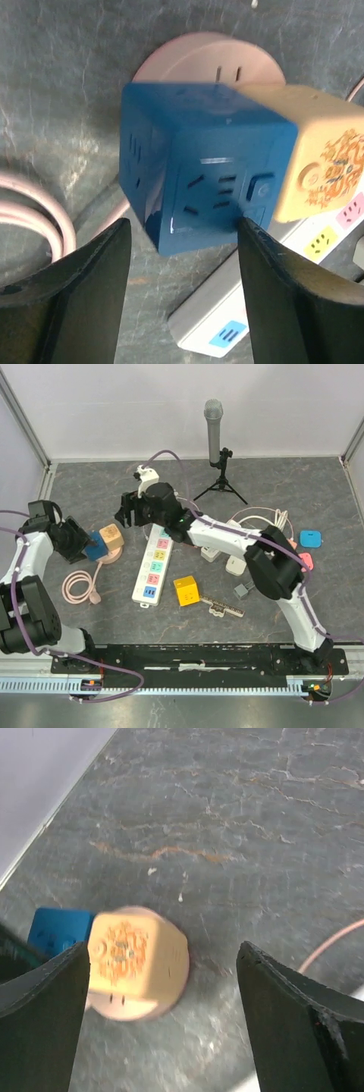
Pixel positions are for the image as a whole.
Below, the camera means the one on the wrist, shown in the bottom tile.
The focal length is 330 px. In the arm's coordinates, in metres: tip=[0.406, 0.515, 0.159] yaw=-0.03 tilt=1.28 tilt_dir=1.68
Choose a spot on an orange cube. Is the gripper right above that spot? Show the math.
Orange cube: pixel (135, 959)
Going straight down, the gripper lands at: (233, 987)
Error right in the picture ≈ -0.045 m
Error up in the picture ≈ 0.010 m
Picture right, in the arm's axes = (cos(yaw), sin(yaw)) = (cos(-0.03), sin(-0.03)) = (1.000, -0.030)
Picture up, in the arm's axes = (-sin(yaw), cos(yaw)) = (0.030, 1.000)
Move = error right × picture right + error up × picture up = -0.045 × (1.000, -0.030) + 0.010 × (0.030, 1.000) = (-0.045, 0.011) m
Goal = tip + move = (0.406, 0.515) + (-0.045, 0.011) = (0.361, 0.526) m
Length of the move = √((-0.045)² + 0.011²) = 0.046 m
Lined up (within 0.02 m)? 0.046 ≥ 0.02, so no
